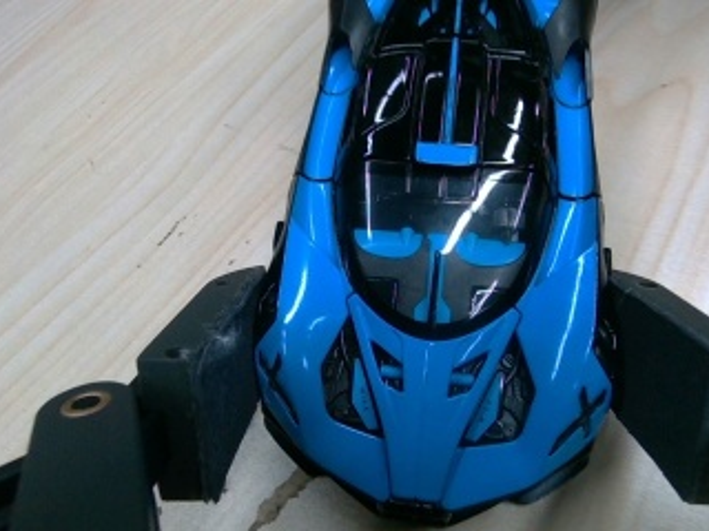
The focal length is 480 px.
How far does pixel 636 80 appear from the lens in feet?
0.455

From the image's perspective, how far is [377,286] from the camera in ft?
0.260

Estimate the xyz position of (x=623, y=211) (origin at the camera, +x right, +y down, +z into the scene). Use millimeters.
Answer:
(69, -14, 119)

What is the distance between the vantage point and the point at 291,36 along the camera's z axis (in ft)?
0.626

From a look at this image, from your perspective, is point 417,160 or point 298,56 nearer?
point 417,160

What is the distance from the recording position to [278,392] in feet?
0.265

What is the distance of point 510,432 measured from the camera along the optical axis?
2.84 inches

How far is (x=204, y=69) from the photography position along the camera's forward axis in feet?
0.635

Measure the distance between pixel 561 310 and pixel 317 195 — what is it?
4.6 cm

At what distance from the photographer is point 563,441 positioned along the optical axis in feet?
0.235

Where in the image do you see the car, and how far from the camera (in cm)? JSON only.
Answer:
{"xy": [448, 275], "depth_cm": 7.7}

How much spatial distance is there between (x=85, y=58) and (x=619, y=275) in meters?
0.234

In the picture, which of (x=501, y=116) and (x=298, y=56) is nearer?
(x=501, y=116)

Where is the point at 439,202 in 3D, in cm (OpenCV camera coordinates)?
(1.5, -1.1, 8.0)

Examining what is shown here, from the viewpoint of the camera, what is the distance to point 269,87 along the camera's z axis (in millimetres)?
178

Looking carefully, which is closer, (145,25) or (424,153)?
(424,153)

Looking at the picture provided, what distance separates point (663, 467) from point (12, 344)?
6.57 inches

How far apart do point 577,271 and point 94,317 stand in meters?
0.132
